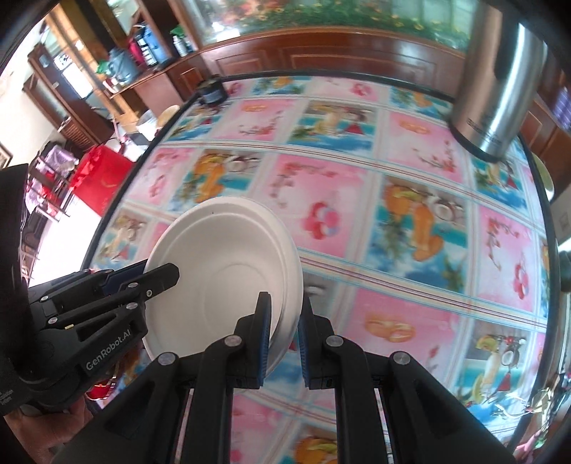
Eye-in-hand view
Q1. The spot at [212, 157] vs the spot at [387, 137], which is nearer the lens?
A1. the spot at [387, 137]

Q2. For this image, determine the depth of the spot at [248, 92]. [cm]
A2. 39.7 centimeters

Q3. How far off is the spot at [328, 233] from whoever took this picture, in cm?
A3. 23.3 centimeters

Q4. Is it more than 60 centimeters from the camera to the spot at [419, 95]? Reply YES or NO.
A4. NO

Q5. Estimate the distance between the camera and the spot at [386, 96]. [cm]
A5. 30.8 centimeters

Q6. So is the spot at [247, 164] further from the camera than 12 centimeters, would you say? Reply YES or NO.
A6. YES

